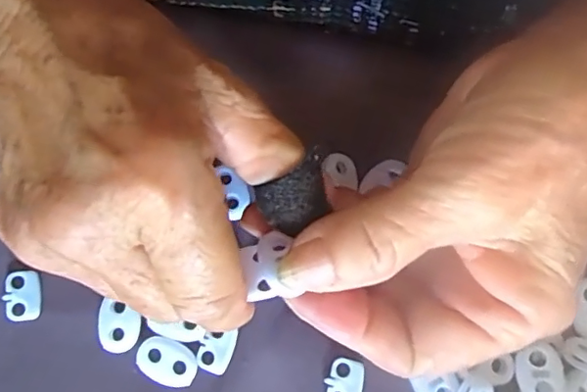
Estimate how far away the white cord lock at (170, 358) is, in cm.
20.2
